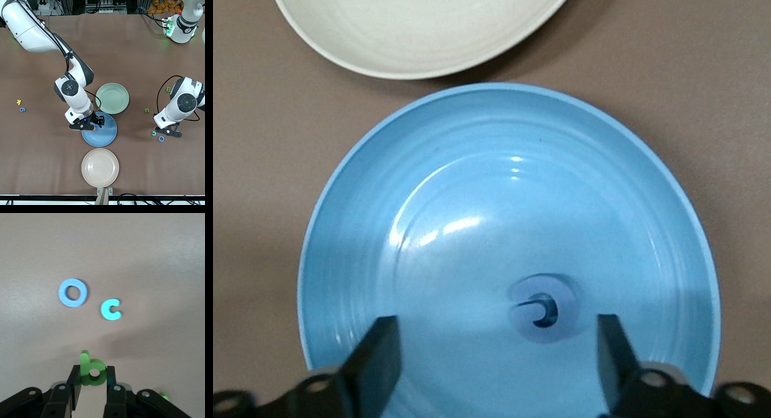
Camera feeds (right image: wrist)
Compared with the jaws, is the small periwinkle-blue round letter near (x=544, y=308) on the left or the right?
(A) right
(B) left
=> A
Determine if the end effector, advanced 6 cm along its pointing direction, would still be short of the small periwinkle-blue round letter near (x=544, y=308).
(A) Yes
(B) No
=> B
